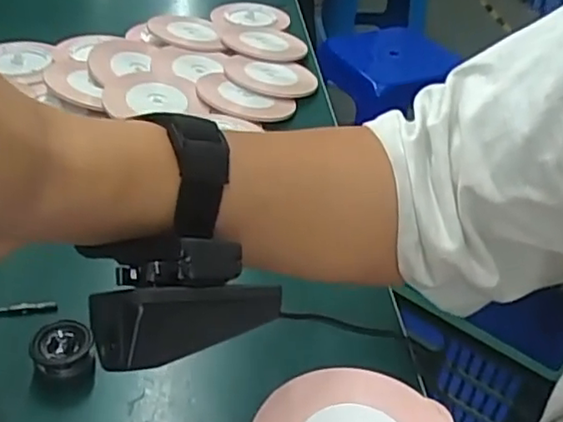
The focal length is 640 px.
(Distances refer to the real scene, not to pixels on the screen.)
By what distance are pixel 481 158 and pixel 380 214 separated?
0.06 m

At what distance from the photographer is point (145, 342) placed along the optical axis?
0.22 metres

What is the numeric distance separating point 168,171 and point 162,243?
0.096 ft

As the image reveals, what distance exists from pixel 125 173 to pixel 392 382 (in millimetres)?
196

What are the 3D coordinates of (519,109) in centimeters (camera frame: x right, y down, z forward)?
(10.6, -4.5, 28.7)

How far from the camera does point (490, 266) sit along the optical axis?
339 mm

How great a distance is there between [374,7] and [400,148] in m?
1.94

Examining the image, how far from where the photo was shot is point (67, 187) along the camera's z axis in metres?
0.20

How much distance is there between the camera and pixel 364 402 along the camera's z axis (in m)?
0.34

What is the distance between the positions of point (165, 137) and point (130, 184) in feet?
0.08

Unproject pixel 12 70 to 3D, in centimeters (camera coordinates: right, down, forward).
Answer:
(-28.1, -14.7, 67.1)

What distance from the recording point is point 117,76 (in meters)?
0.64

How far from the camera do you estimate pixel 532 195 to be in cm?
29.1

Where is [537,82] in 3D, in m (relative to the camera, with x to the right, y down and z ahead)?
(0.112, -0.056, 0.281)

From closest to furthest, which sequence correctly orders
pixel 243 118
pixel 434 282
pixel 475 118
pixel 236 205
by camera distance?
pixel 236 205 < pixel 475 118 < pixel 434 282 < pixel 243 118

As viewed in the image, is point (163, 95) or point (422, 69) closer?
point (163, 95)

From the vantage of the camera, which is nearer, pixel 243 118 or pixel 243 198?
pixel 243 198

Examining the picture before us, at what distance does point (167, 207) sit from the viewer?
0.781ft

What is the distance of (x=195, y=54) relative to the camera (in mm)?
698

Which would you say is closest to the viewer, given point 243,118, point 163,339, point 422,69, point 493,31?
point 163,339

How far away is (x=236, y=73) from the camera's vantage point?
67.2cm

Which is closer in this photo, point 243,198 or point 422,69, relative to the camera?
point 243,198

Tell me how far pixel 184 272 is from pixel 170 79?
0.46 m
